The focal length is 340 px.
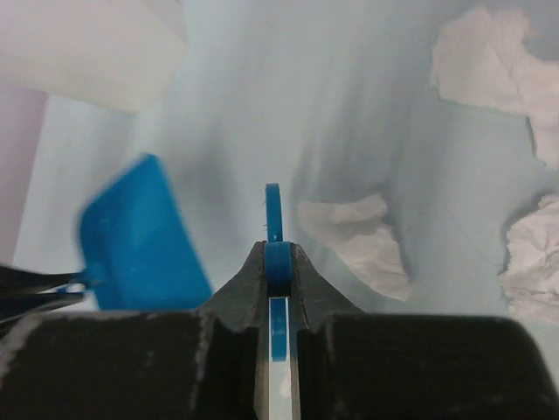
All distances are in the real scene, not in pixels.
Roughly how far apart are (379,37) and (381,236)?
0.545 ft

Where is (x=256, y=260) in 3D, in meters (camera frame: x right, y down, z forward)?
(-0.010, 0.017, 0.121)

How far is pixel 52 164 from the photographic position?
55.6 cm

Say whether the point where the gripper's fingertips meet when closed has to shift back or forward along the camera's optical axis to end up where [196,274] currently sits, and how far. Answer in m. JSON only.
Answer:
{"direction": "forward", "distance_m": 0.109}

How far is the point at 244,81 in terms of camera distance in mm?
356

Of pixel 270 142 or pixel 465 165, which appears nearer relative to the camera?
pixel 465 165

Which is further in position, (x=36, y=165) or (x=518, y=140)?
(x=36, y=165)

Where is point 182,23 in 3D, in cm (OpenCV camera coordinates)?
(-12.4, -23.1, 41.3)

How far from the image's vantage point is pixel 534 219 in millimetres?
212

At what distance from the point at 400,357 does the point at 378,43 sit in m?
0.303

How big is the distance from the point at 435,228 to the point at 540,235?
61 mm

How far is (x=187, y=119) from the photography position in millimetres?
395

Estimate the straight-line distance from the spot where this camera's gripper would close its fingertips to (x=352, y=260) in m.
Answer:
0.138

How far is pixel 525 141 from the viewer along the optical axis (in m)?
0.222

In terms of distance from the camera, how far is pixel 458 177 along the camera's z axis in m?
0.240

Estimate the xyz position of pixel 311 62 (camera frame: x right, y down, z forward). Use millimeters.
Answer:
(26, -139, 315)

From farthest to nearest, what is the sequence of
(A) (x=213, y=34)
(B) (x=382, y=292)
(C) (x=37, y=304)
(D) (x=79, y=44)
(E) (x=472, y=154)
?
(A) (x=213, y=34) > (D) (x=79, y=44) > (C) (x=37, y=304) > (B) (x=382, y=292) > (E) (x=472, y=154)

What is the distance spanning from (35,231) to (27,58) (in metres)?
0.358

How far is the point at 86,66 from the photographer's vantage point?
1.131 feet

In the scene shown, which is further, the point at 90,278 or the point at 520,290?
the point at 90,278

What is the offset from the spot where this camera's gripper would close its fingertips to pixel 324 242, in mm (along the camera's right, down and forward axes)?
(36, 9, 138)

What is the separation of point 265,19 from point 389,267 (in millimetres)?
277

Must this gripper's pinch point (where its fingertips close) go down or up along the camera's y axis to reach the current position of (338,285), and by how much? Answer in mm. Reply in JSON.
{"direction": "down", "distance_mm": 42}

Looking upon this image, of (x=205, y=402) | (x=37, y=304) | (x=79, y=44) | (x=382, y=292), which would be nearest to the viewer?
(x=205, y=402)

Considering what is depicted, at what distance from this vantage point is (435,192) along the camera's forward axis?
24.7 cm

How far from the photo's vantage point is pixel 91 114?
0.510 metres

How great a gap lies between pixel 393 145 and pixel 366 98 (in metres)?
0.049
